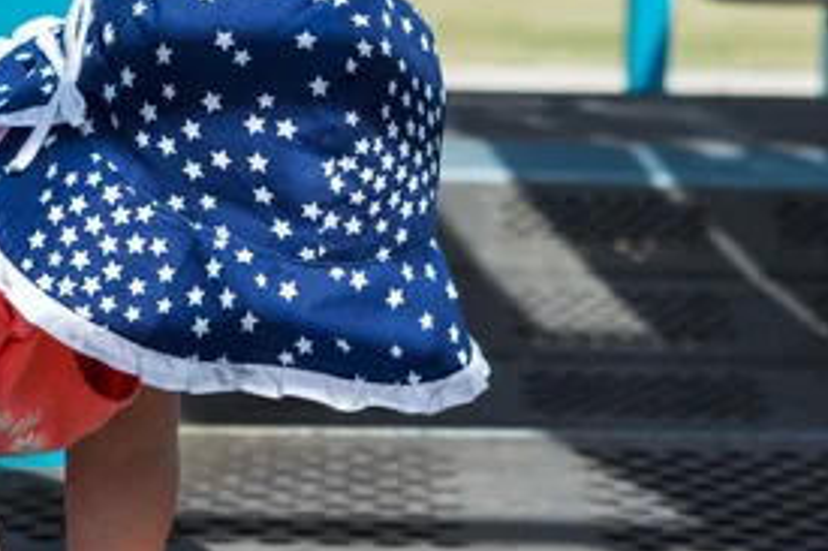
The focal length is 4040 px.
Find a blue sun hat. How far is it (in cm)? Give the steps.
Position in the image: (224, 176)
Opposite edges: (25, 25), (489, 368)
Span in the image = sqrt((489 - 25)^2 + (368 - 25)^2) = 577 px
Physical span: about 25.9 cm
Distance = focal length * physical span / span in the image = 4040 * 25.9 / 577 = 181.3 cm
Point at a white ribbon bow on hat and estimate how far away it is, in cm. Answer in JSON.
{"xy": [67, 79], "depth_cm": 183.2}
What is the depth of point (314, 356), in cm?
182.2
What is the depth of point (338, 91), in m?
1.809
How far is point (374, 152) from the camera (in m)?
1.826
